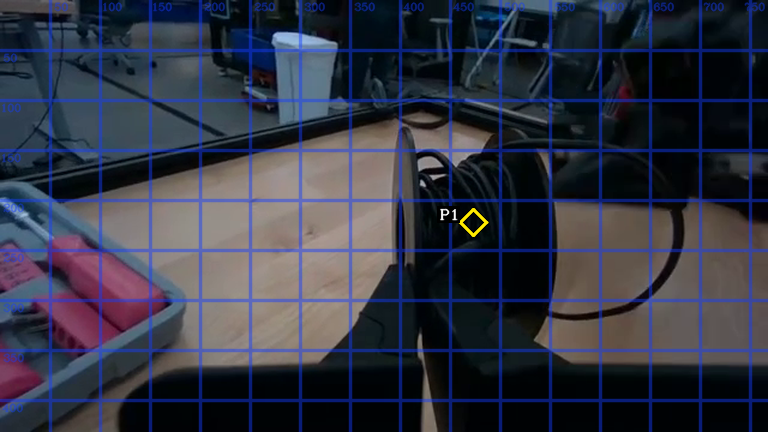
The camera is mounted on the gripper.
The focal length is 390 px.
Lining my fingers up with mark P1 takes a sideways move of 0.016 m to the right.
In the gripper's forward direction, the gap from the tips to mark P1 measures 0.015 m.
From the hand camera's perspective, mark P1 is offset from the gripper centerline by 0.014 m up.
